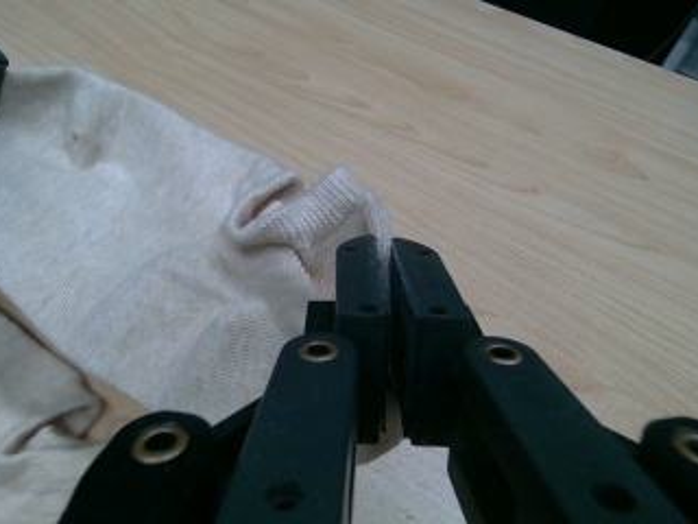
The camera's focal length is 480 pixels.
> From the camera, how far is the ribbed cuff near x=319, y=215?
about 10.5 cm
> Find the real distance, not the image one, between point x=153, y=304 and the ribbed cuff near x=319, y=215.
about 4.4 cm
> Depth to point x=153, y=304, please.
about 10.9 cm
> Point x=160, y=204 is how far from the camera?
about 13.7 cm
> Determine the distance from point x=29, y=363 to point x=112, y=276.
about 7.1 cm
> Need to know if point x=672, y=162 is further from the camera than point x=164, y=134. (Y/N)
Y
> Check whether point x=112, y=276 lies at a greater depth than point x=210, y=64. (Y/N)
N
